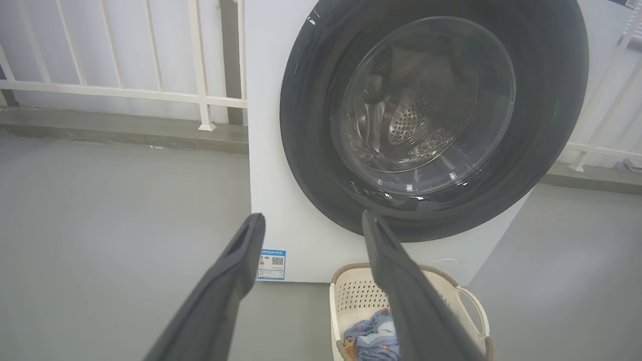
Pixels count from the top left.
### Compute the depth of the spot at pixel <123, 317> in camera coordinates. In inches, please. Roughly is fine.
Approx. 20 in

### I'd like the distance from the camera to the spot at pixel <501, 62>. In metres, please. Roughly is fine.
Approx. 0.37 m

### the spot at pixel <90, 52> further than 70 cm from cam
Yes

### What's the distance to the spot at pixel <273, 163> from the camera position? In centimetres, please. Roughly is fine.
Approx. 44 cm

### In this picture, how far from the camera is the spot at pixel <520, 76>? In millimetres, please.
Approx. 376 mm

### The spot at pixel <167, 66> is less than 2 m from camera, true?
Yes

